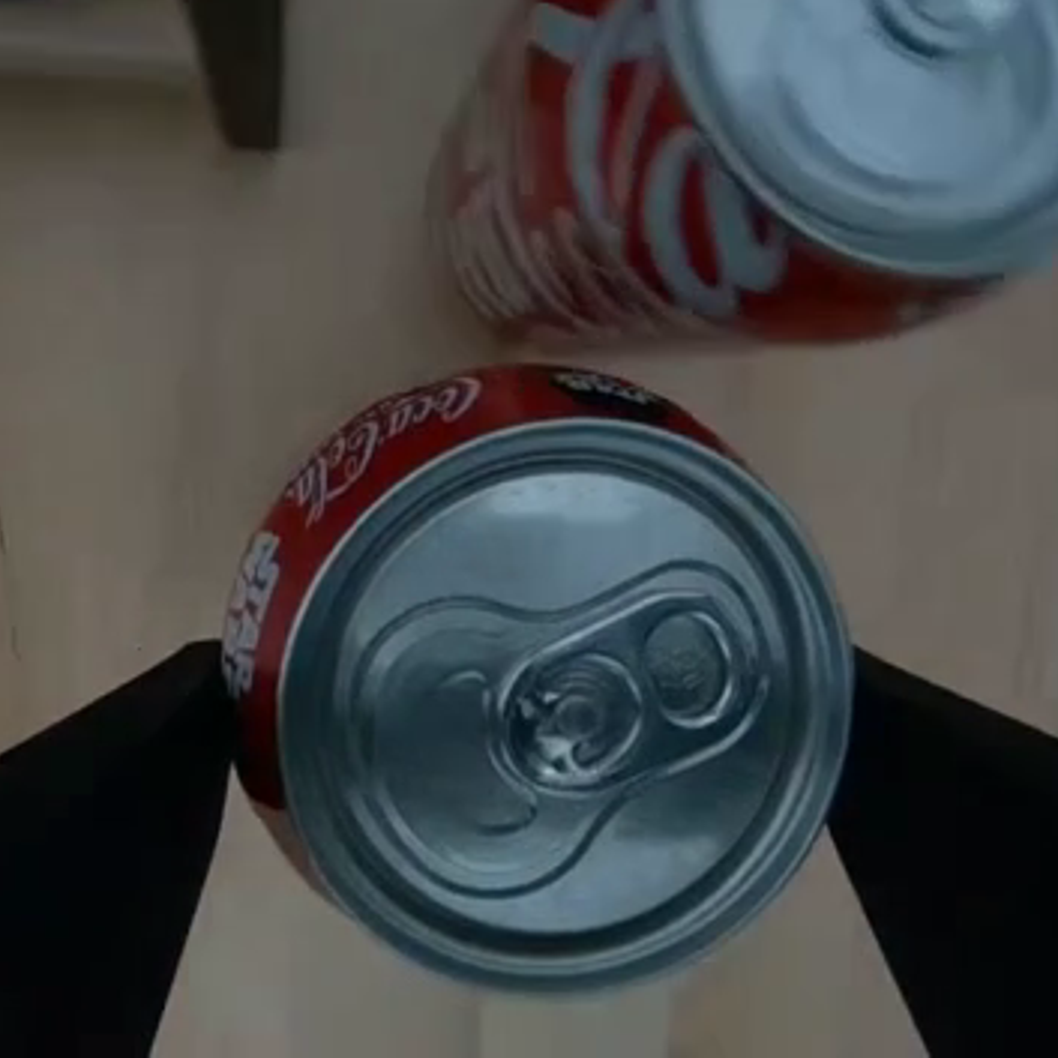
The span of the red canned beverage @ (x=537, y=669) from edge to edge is 6.4 cm.
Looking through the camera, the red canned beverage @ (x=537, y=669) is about 9.2 cm away.
